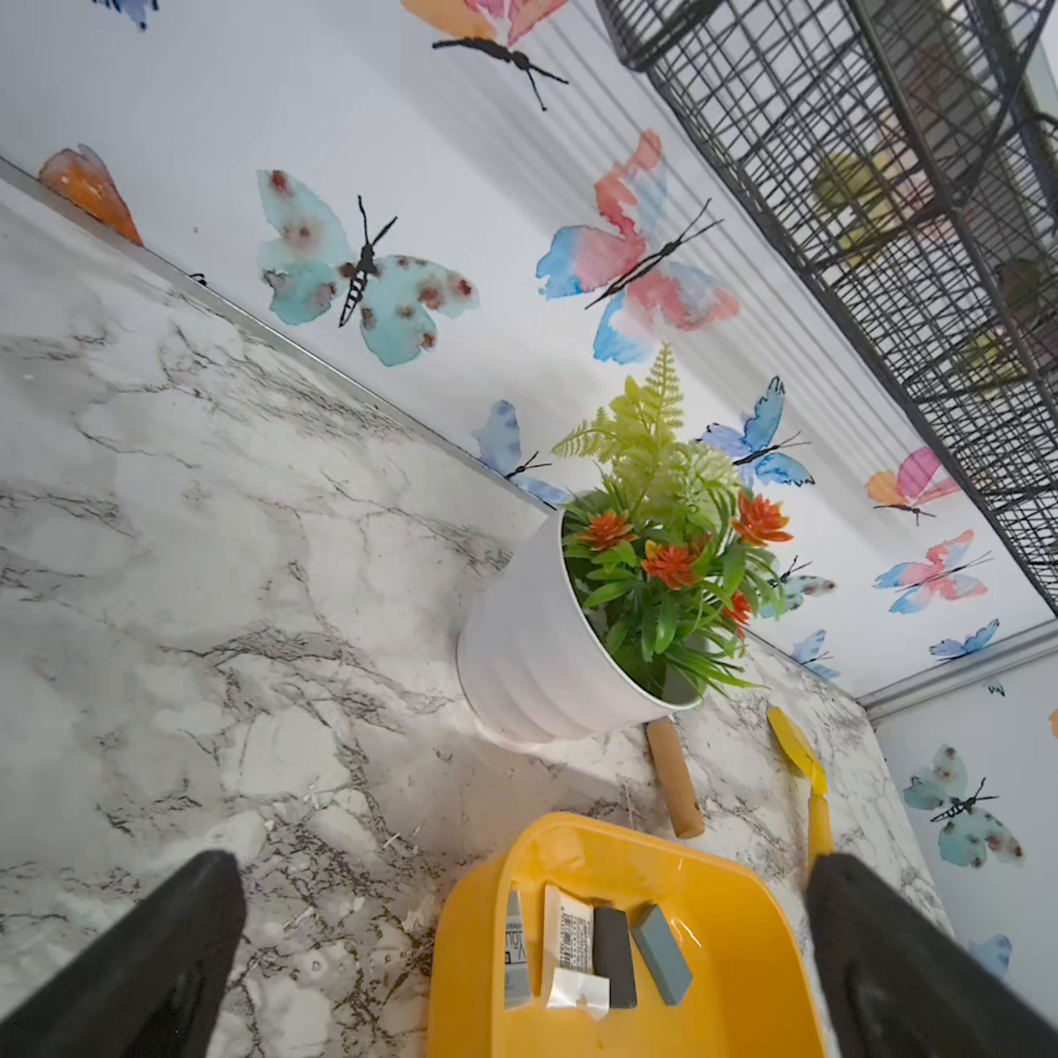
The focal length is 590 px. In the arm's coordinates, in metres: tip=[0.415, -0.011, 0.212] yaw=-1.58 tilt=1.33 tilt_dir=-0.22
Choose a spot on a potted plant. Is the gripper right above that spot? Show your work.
Potted plant: pixel (603, 633)
Spot straight below the gripper: (144, 1032)
Error right in the picture ≈ 0.134 m
Error up in the picture ≈ 0.158 m
Picture right, in the arm's axes = (cos(yaw), sin(yaw)) = (cos(-1.58), sin(-1.58)) = (-0.009, -1.000)
Picture up, in the arm's axes = (-sin(yaw), cos(yaw)) = (1.000, -0.009)
Move = error right × picture right + error up × picture up = 0.134 × (-0.009, -1.000) + 0.158 × (1.000, -0.009) = (0.157, -0.135) m
New position = tip + move = (0.415, -0.011) + (0.157, -0.135) = (0.572, -0.146) m
Length of the move = √(0.157² + (-0.135)²) = 0.207 m
Lined up (within 0.02 m)? 0.207 ≥ 0.02, so no
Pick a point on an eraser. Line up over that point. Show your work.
Eraser: pixel (662, 957)
Spot straight below the gripper: (144, 1032)
Error right in the picture ≈ 0.273 m
Error up in the picture ≈ 0.055 m
Picture right, in the arm's axes = (cos(yaw), sin(yaw)) = (cos(-1.58), sin(-1.58)) = (-0.009, -1.000)
Picture up, in the arm's axes = (-sin(yaw), cos(yaw)) = (1.000, -0.009)
Move = error right × picture right + error up × picture up = 0.273 × (-0.009, -1.000) + 0.055 × (1.000, -0.009) = (0.053, -0.273) m
New position = tip + move = (0.415, -0.011) + (0.053, -0.273) = (0.468, -0.284) m
Length of the move = √(0.053² + (-0.273)²) = 0.278 m
Lined up before moving (within 0.02 m)? 0.278 ≥ 0.02, so no
